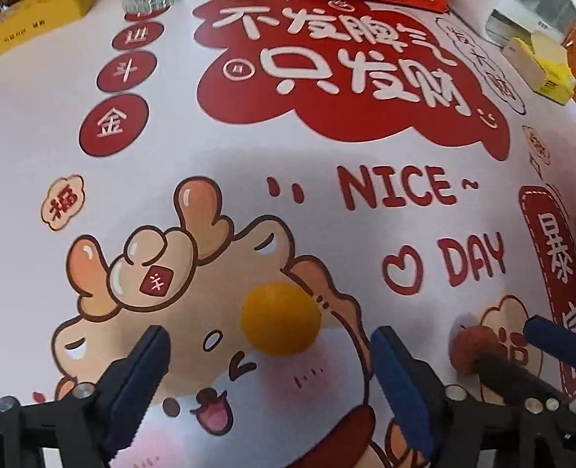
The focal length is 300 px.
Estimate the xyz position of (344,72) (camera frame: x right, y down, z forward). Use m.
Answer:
(0.051, -0.140, 0.232)

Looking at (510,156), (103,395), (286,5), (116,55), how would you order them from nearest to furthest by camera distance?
(103,395) < (116,55) < (510,156) < (286,5)

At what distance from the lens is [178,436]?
0.373 ft

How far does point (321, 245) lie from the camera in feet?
0.537

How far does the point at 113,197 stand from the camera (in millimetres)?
157

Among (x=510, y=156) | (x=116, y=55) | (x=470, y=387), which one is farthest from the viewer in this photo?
(x=510, y=156)

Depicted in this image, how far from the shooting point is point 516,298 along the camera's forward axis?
0.172 meters

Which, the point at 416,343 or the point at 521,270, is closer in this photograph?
the point at 416,343

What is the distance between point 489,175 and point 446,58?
181 mm

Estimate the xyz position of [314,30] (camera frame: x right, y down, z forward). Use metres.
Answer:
(0.030, -0.207, 0.257)

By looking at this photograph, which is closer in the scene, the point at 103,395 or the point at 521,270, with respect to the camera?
the point at 103,395

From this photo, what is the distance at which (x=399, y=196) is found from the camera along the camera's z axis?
185mm

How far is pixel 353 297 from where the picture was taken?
0.155 m

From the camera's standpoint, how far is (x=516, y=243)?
0.191 metres

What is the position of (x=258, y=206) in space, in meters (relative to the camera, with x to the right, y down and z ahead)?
(-0.016, -0.015, 0.167)

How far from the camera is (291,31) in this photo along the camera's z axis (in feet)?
0.822

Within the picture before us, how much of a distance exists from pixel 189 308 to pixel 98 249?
0.208 ft

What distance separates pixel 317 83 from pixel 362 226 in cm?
12.6

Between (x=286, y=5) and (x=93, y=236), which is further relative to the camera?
(x=286, y=5)

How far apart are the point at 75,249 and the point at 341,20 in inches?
13.42

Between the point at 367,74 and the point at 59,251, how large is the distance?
271mm

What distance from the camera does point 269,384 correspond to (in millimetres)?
131
